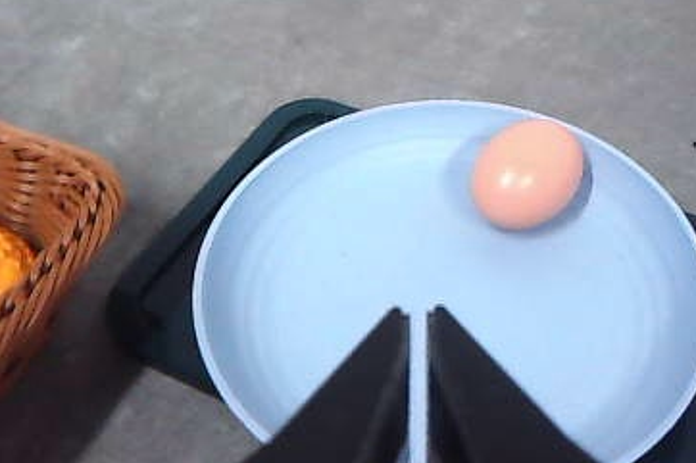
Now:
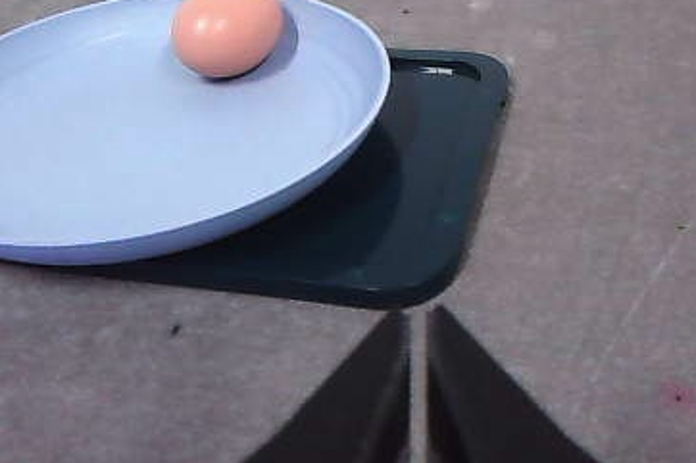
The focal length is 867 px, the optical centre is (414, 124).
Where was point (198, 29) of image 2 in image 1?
[503, 184]
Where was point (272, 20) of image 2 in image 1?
[574, 173]
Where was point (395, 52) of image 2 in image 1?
[692, 219]
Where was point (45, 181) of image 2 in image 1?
[339, 341]
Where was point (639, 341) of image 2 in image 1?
out of view
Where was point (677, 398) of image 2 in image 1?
out of view
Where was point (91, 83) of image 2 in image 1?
[374, 202]
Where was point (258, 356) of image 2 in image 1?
out of view
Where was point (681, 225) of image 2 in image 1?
out of view
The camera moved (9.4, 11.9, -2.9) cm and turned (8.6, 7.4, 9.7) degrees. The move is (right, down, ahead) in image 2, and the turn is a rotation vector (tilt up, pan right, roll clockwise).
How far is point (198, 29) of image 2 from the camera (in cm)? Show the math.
Match in image 1: (503, 184)
Lens distortion: small
With the camera's turn undone = (503, 184) rotated by (-8.6, -7.4, -9.7) degrees = (412, 309)
Disparity in y = 309 - 29 = 280 px
Pixels from centre = 309 - 124 = 185 px
Depth = (focal length × move down - pixels from centre × move ahead) / disparity = (867 × 11.9 - 185 × (-2.9)) / 280 = (10317.3 - (-536.5)) / 280 = 10853.8 / 280 = 38.8 cm
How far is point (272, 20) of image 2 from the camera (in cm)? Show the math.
Match in image 1: (574, 173)
Lens distortion: small
With the camera's turn undone = (574, 173) rotated by (-8.6, -7.4, -9.7) degrees = (479, 285)
Disparity in y = 285 - 20 = 265 px
Pixels from centre = 285 - 124 = 161 px
Depth = (focal length × move down - pixels from centre × move ahead) / disparity = (867 × 11.9 - 161 × (-2.9)) / 265 = (10317.3 - (-466.9)) / 265 = 10784.2 / 265 = 40.7 cm
